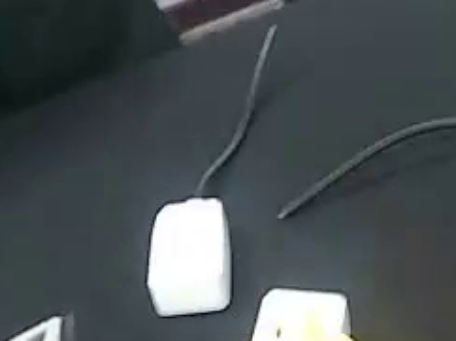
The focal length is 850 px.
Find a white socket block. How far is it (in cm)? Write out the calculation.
Pixel: (191, 236)
Edge pixels: (149, 257), (230, 257)
Apparent size = 230 − 149 = 81 px
True size ≈ 3.2 cm
Depth = focal length × true size ÷ apparent size = 850 × 3.2 ÷ 81 = 33.6 cm
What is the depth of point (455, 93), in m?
0.390
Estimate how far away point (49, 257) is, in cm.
38.8
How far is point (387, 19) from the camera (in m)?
0.445
